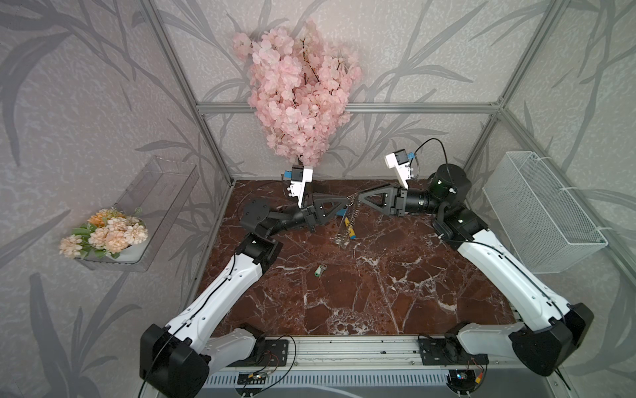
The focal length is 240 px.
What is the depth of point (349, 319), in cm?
81.7
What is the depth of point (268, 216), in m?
0.490
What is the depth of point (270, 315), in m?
0.828
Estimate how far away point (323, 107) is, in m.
0.774
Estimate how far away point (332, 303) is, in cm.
85.1
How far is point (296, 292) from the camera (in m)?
0.874
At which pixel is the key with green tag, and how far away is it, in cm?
(321, 268), 92.9 cm
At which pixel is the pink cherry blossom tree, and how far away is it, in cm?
(299, 101), 76.3 cm
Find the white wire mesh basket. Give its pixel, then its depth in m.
(535, 230), 0.792 m
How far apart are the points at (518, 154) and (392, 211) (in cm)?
55.8
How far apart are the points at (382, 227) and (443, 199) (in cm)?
55.2
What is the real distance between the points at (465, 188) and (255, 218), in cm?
41.6
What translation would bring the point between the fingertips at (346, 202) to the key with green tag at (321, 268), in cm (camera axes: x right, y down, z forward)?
-7.8, 25.5, 35.5
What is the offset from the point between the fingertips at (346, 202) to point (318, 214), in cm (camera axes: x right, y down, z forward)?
-6.5, 2.6, -1.6
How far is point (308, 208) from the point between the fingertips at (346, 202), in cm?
9.8
